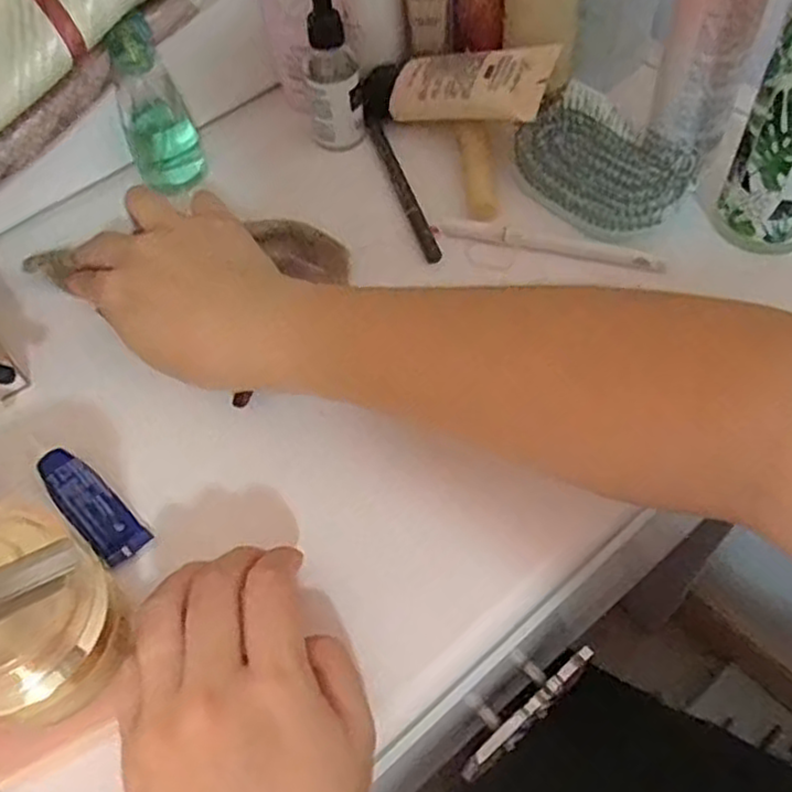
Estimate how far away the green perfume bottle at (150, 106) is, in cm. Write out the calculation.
Edge pixels: (112, 28), (189, 199)
True size across the view ≈ 10.9 cm
Apparent size = √((189 - 112)² + (199 - 28)²) = 188 px
Focal length ≈ 770 px
Depth = focal length × true size / apparent size = 770 × 10.9 / 188 = 44.6 cm
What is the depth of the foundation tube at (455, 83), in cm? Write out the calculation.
Edge pixels: (350, 98), (550, 79)
True size across the view ≈ 12.1 cm
Apparent size = √((550 - 350)² + (98 - 79)²) = 201 px
Depth = focal length × true size / apparent size = 770 × 12.1 / 201 = 46.4 cm
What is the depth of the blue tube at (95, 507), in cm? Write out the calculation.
Edge pixels: (43, 454), (134, 556)
True size across the view ≈ 6.3 cm
Apparent size = √((134 - 43)² + (556 - 454)²) = 137 px
Depth = focal length × true size / apparent size = 770 × 6.3 / 137 = 35.4 cm
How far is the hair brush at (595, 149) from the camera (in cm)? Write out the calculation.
Edge pixels: (521, 125), (672, 211)
True size across the view ≈ 10.1 cm
Apparent size = √((672 - 521)² + (211 - 125)²) = 174 px
Depth = focal length × true size / apparent size = 770 × 10.1 / 174 = 44.7 cm
